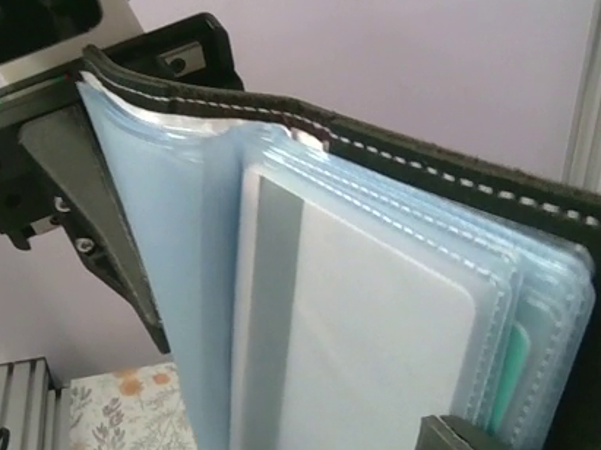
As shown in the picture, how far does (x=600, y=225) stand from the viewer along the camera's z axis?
0.093 meters

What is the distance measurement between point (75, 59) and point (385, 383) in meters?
0.152

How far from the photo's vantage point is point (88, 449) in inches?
26.27

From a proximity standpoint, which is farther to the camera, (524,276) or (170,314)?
(170,314)

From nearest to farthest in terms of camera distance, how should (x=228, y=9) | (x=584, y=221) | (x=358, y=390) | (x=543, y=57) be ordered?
(x=584, y=221) → (x=358, y=390) → (x=228, y=9) → (x=543, y=57)

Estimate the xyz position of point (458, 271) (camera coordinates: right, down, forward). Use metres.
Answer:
(0.023, 0.007, 0.098)

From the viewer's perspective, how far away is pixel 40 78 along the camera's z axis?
19.7 centimetres

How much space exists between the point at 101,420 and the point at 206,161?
2.191ft

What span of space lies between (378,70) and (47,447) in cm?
57.0

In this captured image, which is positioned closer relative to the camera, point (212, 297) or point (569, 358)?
point (569, 358)

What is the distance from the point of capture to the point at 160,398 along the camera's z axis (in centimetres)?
73.9

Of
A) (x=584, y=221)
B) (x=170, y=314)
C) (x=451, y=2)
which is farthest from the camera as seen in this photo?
(x=451, y=2)

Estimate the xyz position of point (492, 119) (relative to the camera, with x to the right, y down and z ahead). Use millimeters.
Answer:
(227, -129, 818)

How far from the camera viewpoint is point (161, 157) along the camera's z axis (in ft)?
0.410

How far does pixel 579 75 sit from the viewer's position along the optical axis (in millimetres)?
824

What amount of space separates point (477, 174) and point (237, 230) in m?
0.047

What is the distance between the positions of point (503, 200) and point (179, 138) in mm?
61

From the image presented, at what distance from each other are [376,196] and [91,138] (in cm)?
10.8

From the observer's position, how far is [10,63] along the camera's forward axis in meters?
0.187

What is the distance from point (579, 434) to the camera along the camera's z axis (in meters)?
0.101

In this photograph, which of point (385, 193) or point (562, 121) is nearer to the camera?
point (385, 193)

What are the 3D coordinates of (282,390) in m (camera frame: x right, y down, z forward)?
(-0.004, 0.034, 0.130)

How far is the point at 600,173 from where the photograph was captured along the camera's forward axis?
0.872 meters
